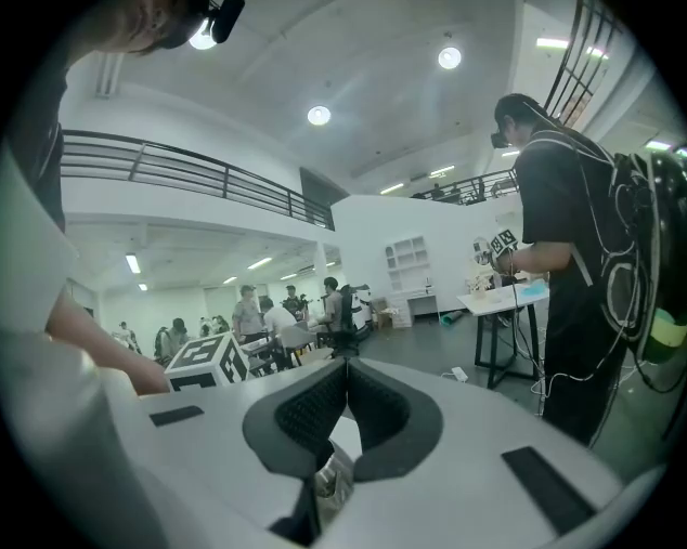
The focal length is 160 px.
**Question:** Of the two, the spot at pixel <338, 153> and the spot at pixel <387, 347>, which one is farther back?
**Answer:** spot at pixel <338, 153>

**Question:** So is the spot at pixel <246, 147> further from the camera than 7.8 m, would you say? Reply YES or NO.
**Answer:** NO

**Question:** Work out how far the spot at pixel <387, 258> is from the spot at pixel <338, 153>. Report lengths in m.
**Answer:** 4.68

